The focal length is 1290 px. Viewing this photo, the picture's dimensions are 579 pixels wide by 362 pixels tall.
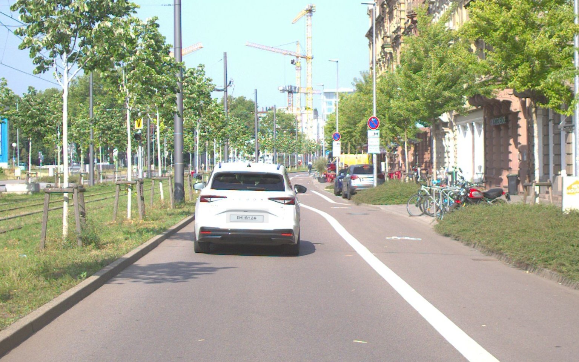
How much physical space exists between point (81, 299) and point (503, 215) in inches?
638

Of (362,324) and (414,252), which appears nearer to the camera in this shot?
(362,324)

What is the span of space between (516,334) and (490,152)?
2310 inches

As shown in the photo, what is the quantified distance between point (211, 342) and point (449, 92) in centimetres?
4029

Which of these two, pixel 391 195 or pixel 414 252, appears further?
pixel 391 195

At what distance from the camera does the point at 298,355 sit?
34.4ft

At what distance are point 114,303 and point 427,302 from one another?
3600mm

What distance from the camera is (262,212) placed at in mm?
21185

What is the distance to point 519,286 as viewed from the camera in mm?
17399

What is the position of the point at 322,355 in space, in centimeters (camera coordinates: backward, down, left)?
(-1045, 141, -27)

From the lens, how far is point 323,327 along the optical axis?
1232 cm

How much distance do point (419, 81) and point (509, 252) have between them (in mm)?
29654

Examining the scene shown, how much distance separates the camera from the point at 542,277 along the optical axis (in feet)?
61.7

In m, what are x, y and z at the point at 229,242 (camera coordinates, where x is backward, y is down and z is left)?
(-21.30, 1.00, 0.99)

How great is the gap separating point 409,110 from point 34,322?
5074 centimetres

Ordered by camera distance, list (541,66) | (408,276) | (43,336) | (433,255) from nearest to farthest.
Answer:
(43,336) → (408,276) → (433,255) → (541,66)

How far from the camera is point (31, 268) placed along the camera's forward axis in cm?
1753

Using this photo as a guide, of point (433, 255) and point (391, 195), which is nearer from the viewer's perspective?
point (433, 255)

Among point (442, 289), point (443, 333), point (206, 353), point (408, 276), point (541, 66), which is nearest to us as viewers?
point (206, 353)

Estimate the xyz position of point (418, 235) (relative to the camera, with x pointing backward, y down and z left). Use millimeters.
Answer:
(-28914, 1208, -2881)

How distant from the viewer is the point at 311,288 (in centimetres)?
1614

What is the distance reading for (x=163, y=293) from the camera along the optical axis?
1497cm

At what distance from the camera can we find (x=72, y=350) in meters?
10.4
